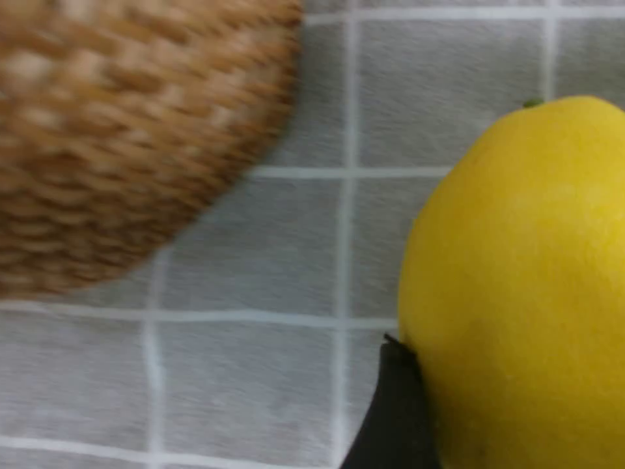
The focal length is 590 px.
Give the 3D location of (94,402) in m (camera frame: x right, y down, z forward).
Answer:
(-0.056, 0.043, 0.156)

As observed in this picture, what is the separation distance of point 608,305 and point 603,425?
19mm

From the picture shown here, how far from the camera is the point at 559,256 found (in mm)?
94

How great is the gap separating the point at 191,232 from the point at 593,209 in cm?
9.7

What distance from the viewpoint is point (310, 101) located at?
15.0 cm

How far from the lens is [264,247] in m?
0.151

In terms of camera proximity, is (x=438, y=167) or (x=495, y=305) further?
(x=438, y=167)

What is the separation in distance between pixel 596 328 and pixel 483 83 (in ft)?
0.248

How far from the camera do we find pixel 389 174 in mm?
147

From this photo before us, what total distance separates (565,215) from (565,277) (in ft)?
0.033

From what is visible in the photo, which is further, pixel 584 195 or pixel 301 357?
pixel 301 357

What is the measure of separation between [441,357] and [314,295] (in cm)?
5.0

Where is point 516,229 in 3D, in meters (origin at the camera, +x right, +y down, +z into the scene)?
(0.035, -0.001, 0.098)

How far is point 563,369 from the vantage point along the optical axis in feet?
0.302

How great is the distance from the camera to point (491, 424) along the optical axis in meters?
0.097

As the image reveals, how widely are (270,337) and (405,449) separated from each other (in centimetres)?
7.1

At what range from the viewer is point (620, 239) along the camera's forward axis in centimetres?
8.9

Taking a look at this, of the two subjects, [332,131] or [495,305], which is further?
[332,131]

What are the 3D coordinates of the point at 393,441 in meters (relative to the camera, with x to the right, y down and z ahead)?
(0.012, 0.030, 0.083)

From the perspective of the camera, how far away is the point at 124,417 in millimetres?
155

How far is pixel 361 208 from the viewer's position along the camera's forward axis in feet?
0.486
